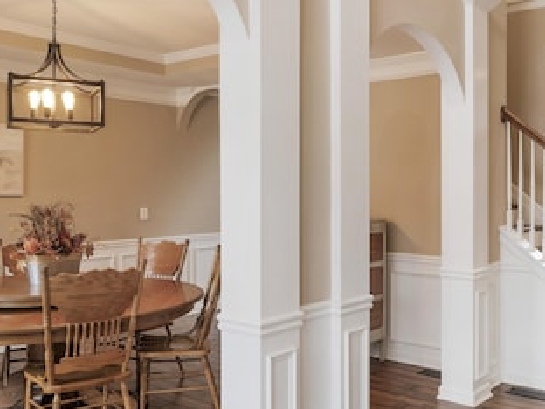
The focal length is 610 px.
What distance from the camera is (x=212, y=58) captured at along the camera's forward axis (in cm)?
607

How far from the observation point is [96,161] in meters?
6.63

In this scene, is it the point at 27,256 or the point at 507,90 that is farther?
the point at 507,90

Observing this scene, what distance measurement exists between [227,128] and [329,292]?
2.96ft

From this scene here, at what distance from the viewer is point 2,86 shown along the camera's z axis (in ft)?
19.4

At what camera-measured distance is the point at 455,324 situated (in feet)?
13.3

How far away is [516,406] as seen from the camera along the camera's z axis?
385 centimetres

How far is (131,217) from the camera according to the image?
22.8 ft

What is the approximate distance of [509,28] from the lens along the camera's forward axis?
489 cm

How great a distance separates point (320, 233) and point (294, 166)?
0.38 m

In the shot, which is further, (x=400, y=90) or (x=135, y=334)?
(x=400, y=90)

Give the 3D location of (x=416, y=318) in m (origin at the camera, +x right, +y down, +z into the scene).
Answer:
(1.23, 0.97, 5.07)

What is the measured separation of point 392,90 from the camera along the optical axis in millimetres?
5204

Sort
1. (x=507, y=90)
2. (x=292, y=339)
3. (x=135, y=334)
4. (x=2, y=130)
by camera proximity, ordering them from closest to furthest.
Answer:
(x=292, y=339), (x=135, y=334), (x=507, y=90), (x=2, y=130)

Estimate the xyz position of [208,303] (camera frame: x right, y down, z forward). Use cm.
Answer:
(-39, 62, 398)

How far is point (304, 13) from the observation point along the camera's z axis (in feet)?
8.92

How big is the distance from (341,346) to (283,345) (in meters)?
0.40

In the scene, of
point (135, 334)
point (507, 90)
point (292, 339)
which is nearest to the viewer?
point (292, 339)

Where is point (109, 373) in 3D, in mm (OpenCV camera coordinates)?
(-871, 919, 3504)

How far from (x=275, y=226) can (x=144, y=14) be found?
3.22 metres

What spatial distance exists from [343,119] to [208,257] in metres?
5.13

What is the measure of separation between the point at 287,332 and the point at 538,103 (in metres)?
3.31

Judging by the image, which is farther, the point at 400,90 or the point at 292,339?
the point at 400,90
